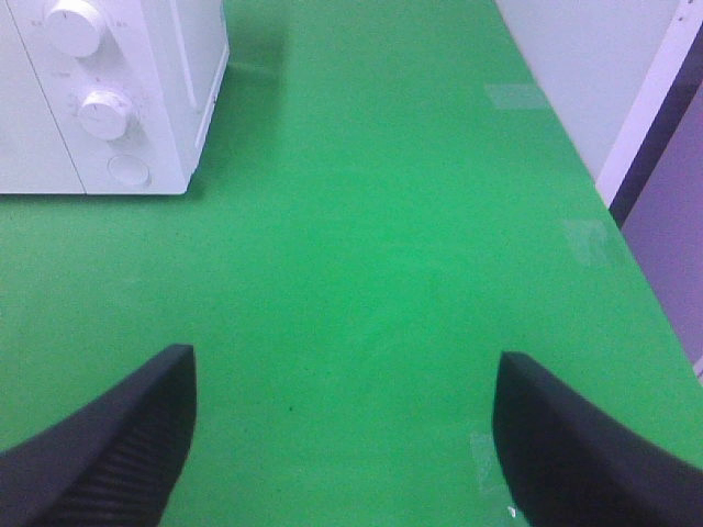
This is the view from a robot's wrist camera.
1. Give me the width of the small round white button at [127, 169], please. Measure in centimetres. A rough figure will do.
3cm
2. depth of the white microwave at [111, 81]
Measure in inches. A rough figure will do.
17in
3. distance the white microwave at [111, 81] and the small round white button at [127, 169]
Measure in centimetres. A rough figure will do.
9cm
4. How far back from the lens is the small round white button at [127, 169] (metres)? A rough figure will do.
0.49m
